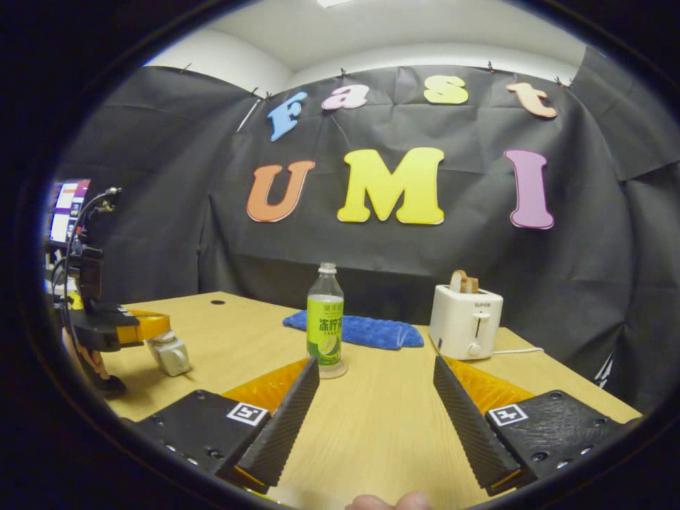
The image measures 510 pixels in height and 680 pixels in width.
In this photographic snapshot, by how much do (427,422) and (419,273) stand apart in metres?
0.493

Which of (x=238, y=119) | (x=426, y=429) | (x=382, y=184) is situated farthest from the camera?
(x=238, y=119)

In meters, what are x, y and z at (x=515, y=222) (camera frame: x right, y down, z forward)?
(0.499, -0.113, 0.507)

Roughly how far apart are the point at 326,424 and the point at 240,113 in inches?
72.46

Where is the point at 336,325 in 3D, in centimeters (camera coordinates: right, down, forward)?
(-0.9, 13.1, 35.8)

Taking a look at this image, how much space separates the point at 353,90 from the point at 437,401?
1.462 metres

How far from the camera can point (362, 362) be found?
16.14 inches

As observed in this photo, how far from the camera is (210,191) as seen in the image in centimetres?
109.9

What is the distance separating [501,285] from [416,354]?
355 millimetres

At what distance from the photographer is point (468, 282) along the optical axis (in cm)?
45.4

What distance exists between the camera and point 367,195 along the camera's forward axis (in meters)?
0.755

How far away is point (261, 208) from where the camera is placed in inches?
36.74

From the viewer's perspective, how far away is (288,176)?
3.025 feet

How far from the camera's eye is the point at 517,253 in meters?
0.509

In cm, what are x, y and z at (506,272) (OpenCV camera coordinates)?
(47.8, 5.6, 52.7)

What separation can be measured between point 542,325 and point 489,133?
31.09 inches

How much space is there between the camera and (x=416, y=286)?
644 millimetres

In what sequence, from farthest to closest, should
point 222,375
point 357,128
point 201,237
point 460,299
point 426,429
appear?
point 201,237 → point 357,128 → point 460,299 → point 222,375 → point 426,429

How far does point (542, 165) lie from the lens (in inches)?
18.26

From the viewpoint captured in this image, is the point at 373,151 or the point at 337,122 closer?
the point at 373,151

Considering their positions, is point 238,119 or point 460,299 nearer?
point 460,299

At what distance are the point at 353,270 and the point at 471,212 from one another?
0.421m

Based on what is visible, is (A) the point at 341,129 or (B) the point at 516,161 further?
(A) the point at 341,129
